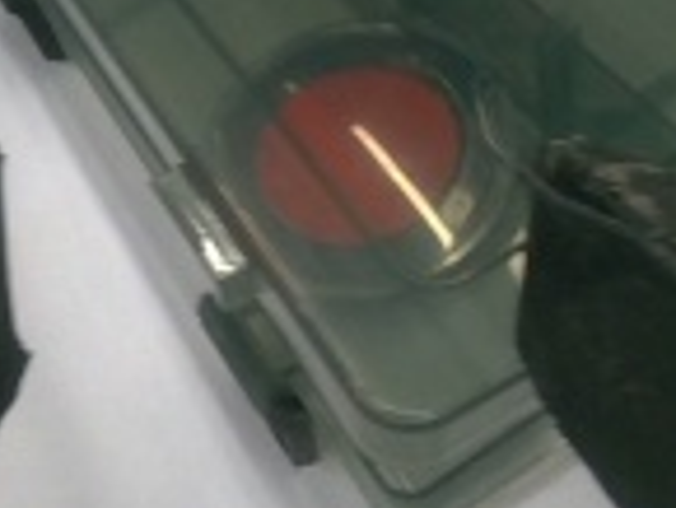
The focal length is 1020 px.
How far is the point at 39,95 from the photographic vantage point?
23.7 cm

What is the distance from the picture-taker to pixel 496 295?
0.626 ft

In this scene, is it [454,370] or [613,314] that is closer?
[613,314]

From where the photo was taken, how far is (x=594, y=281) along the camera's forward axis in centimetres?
9.4

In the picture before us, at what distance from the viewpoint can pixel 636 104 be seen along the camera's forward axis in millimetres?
203

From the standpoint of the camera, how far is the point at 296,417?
0.164m

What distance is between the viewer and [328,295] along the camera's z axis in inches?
7.73

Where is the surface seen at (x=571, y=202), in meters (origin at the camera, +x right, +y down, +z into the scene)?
(0.021, -0.005, 0.096)

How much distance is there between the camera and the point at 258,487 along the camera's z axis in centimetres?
18.3

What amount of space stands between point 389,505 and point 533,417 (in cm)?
2.3

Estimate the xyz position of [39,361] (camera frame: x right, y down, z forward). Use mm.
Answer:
(-62, 22, 204)

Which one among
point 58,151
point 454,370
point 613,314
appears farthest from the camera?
point 58,151

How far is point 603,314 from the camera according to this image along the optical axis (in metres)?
0.093

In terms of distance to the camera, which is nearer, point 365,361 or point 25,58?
point 365,361

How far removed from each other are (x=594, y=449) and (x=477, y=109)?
11.9 centimetres

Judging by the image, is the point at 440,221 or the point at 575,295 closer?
the point at 575,295

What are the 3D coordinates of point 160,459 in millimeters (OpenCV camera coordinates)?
(-34, 39, 189)

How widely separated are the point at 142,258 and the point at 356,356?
5.2 cm

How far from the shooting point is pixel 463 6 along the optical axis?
0.220 meters

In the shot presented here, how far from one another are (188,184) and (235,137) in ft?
0.085

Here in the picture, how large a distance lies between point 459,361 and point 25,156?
0.366 ft

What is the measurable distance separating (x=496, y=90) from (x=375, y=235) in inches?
1.53

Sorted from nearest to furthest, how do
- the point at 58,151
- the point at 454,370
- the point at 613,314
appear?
the point at 613,314, the point at 454,370, the point at 58,151
